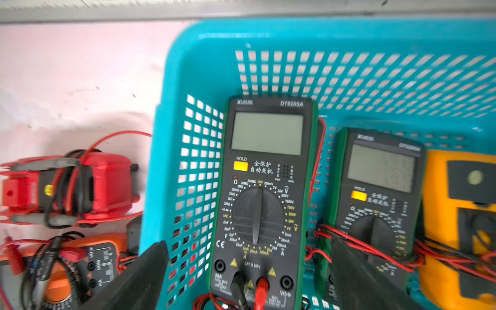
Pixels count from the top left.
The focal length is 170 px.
> How far should the hand move laterally to line up with the green multimeter near (265,187), in centimetres? Reply in plain English.
The arm's lateral step to align the jaws with the green multimeter near (265,187) is 1.6 cm right.
> how far till the fingertips are even with the green multimeter near (265,187)
[centimetres] Reply in plain English.
The forward distance from the fingertips along the gripper's axis to the green multimeter near (265,187) is 5.9 cm.
